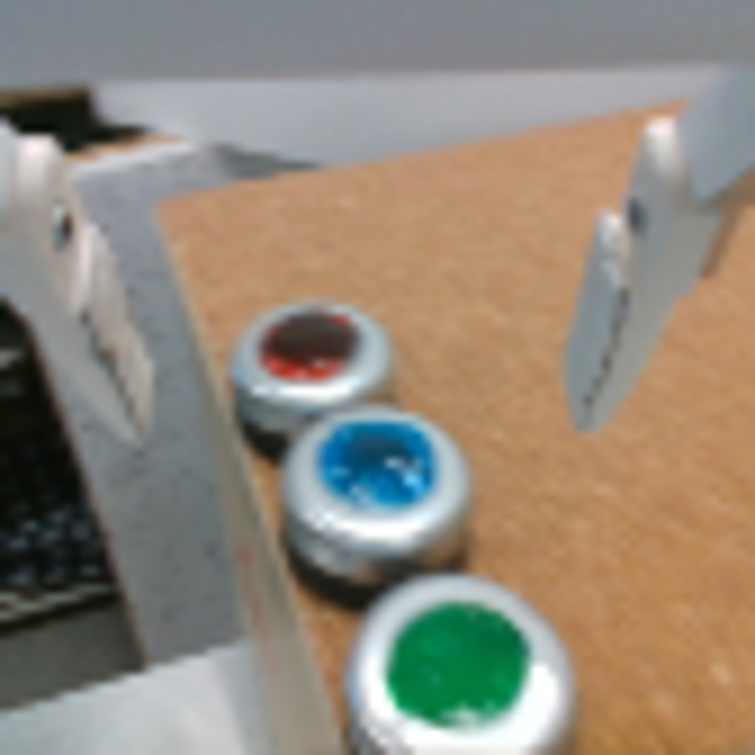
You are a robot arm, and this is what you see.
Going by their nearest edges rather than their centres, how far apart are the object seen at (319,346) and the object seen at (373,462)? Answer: ~0.04 m
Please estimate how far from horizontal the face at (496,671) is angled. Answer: ~9°
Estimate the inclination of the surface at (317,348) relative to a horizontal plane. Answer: ~3°
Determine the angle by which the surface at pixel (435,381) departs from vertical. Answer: ~90°
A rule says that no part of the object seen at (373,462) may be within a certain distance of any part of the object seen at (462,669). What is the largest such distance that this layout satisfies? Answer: ~0.04 m
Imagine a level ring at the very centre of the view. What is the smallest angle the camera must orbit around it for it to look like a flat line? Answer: ~41°
